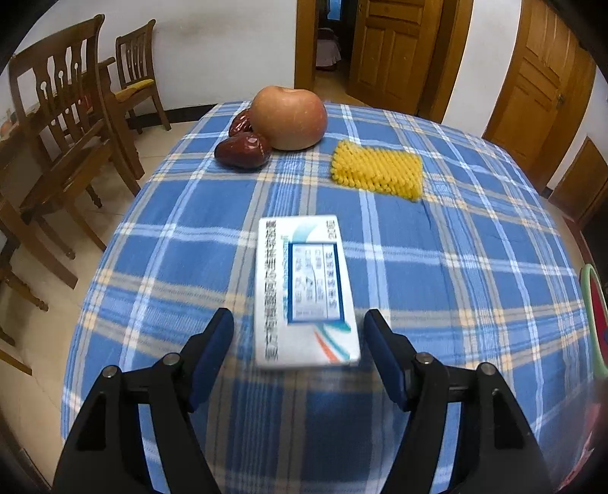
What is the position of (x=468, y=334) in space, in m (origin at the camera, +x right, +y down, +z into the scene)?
(0.111, 0.055, 0.119)

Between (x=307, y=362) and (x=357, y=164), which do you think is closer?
(x=307, y=362)

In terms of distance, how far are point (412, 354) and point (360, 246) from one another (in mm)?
90

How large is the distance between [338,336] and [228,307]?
0.211 feet

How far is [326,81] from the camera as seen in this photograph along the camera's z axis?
208.1cm

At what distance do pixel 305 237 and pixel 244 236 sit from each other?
4.8cm

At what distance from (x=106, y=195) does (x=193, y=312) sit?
147.1cm

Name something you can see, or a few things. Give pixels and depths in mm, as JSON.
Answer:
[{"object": "yellow sponge", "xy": [378, 173], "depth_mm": 180}, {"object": "apple", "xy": [289, 118], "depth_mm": 179}, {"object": "white box", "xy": [304, 293], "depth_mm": 116}, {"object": "plaid table", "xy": [475, 236], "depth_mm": 166}]

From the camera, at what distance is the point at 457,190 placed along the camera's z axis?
0.654 feet

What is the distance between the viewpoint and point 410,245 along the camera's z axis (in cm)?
15.8

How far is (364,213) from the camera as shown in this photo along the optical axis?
6.81 inches

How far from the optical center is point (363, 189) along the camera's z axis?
0.188m

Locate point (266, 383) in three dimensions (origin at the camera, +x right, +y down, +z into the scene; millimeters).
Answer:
(-18, 68, 106)

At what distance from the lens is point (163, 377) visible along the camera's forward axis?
0.061 meters

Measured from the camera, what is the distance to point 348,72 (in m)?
2.430

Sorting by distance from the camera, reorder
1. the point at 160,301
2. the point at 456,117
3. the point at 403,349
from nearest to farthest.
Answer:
1. the point at 403,349
2. the point at 160,301
3. the point at 456,117

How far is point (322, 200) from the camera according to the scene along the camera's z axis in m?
0.179
